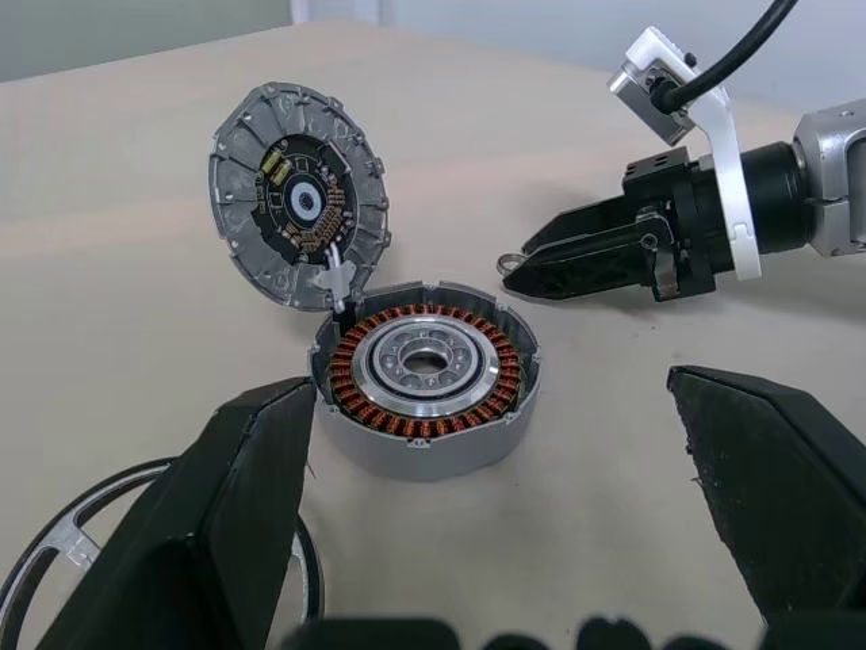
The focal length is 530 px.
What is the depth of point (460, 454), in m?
0.189
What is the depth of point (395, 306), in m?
0.239
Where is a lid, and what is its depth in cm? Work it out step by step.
Position in the image: (299, 202)
Edges: (299, 85), (299, 308)
Size in the image = 308 - 85 = 223 px
Physical size ≈ 8.8 cm
Depth = focal length · physical size / size in the image = 530 · 8.8 / 223 = 20.9 cm
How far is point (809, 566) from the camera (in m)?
0.067
